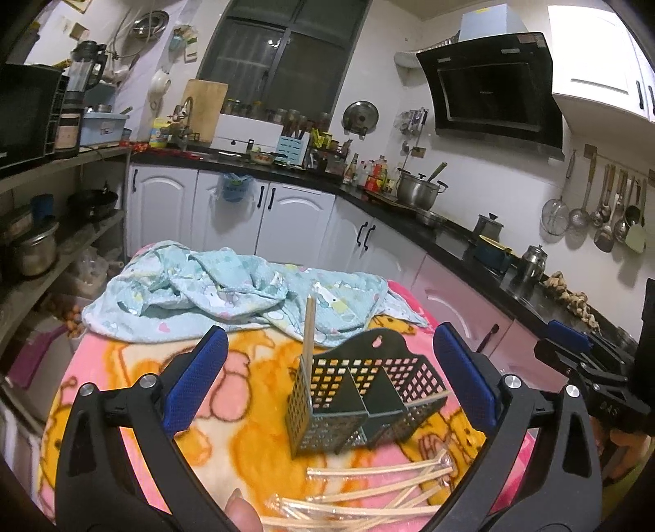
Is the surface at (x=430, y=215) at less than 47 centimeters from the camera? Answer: No.
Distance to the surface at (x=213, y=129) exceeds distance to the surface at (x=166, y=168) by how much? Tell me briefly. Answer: 42.2 centimeters more distance.
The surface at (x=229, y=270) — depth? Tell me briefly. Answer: Estimated at 51.0 centimeters.
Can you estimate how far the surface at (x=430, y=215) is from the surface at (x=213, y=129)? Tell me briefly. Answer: I'd say 155.0 centimeters.
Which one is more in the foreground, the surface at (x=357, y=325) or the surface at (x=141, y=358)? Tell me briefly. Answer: The surface at (x=141, y=358) is closest.
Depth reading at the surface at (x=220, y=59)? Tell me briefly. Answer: The camera is 139.9 centimeters from the surface at (x=220, y=59).
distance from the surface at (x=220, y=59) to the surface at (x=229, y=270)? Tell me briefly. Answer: It's about 196.1 centimeters.
